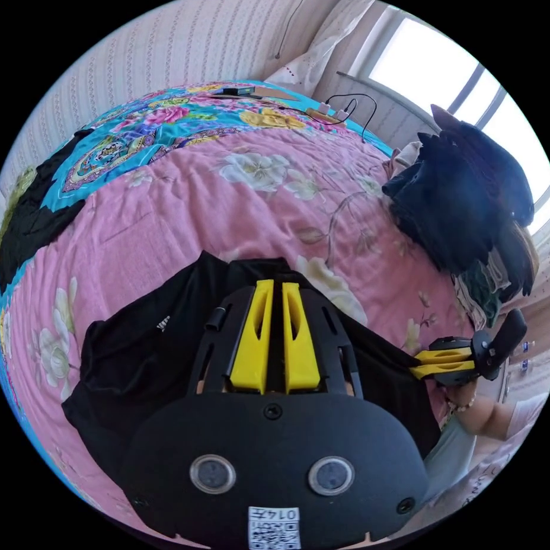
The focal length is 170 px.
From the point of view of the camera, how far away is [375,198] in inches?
14.27

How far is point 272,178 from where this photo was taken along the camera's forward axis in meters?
0.284

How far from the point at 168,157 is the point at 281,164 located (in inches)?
10.26

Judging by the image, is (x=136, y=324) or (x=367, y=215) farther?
(x=367, y=215)

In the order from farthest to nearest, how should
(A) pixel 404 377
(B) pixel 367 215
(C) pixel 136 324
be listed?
(B) pixel 367 215 > (A) pixel 404 377 > (C) pixel 136 324

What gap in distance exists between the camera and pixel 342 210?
0.293 m

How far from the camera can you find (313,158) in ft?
1.176

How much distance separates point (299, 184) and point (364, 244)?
169 mm

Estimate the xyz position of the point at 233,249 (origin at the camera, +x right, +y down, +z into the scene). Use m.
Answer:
(-0.055, -0.035, 0.218)

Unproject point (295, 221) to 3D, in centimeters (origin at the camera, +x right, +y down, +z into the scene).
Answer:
(3.2, -8.5, 25.4)

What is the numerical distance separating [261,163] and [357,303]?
31.4cm

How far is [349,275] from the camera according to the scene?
0.251 meters

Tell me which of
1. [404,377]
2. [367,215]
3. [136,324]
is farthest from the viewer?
[367,215]

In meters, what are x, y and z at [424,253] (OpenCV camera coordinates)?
(0.411, -0.064, 0.344)

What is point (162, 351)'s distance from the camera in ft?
0.486

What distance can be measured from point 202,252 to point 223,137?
369 mm

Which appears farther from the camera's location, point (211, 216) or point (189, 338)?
point (211, 216)

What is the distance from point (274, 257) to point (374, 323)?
18.7cm

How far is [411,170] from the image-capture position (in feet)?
1.009

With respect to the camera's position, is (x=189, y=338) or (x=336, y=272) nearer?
(x=189, y=338)

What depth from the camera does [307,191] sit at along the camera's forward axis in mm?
288

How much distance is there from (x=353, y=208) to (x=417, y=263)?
0.216 meters

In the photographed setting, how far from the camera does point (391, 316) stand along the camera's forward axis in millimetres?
240
